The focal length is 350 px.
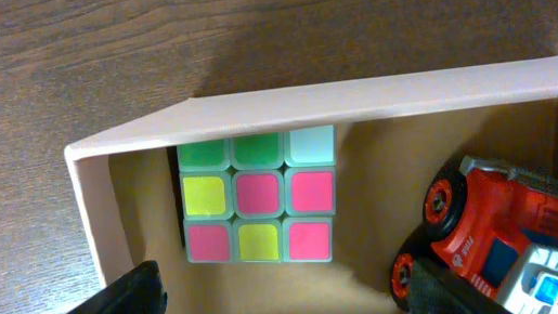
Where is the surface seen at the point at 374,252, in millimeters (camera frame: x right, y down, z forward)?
(53, 54, 195)

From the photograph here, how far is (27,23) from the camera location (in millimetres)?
173

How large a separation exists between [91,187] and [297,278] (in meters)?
0.141

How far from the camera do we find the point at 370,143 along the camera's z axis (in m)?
0.180

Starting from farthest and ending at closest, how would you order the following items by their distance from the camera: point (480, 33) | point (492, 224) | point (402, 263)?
point (402, 263), point (480, 33), point (492, 224)

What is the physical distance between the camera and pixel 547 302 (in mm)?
119

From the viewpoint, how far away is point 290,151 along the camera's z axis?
4.77 inches

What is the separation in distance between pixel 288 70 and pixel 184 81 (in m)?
0.052

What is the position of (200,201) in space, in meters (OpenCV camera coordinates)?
(-0.028, 0.016, 0.127)

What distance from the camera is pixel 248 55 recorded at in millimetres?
173

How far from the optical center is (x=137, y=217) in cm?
10.5

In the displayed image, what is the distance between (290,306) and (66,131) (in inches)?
6.15

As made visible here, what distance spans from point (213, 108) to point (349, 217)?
103 millimetres

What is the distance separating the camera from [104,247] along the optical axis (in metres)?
0.090

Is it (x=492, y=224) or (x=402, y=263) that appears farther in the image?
(x=402, y=263)

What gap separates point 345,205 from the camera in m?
0.189

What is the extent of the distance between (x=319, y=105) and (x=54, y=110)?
0.156 metres

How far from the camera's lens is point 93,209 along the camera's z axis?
0.287ft

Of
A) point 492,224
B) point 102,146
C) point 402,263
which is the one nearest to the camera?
point 102,146

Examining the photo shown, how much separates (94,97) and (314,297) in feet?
0.529

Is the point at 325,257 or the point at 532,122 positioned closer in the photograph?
the point at 325,257

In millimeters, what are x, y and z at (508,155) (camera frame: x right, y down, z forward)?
(120, -1, 179)

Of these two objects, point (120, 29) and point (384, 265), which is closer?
point (120, 29)
